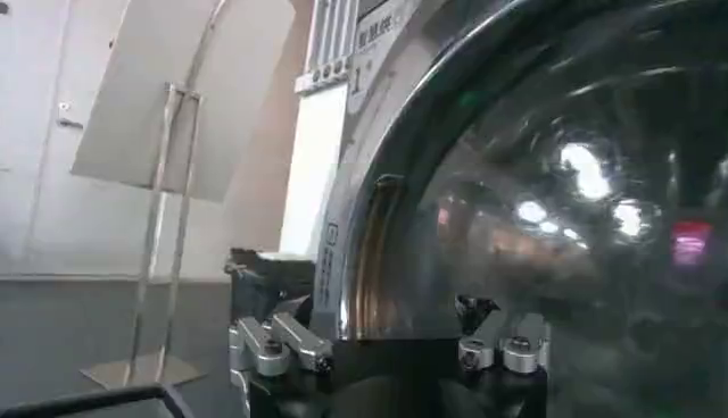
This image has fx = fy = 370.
Operator: Pixel [342, 76] is how far from the camera? Roughly is fine. Tell me briefly.
Robot: From the lens, pixel [342, 76] is about 6 feet away.
Operator: From this vantage point, how far off is pixel [228, 392]? Roughly is fine. Tell me briefly.
Robot: Pixel [228, 392] is at a depth of 4 feet.
Operator: Which of pixel [362, 97] and pixel [305, 273] is at the greater distance from the camera? Tell me briefly.
Robot: Of pixel [362, 97] and pixel [305, 273], the more distant from the viewpoint is pixel [305, 273].
Operator: What is the direct line distance between pixel [305, 273] and pixel [362, 97]? Roughly is fine. Tell me briefly.
Robot: The vector from pixel [305, 273] to pixel [362, 97] has a length of 4 feet.
Operator: distance pixel [342, 76] and pixel [228, 392]
Roughly is fine. Tell me briefly.
Robot: The vector from pixel [342, 76] to pixel [228, 392] has a length of 5 feet.
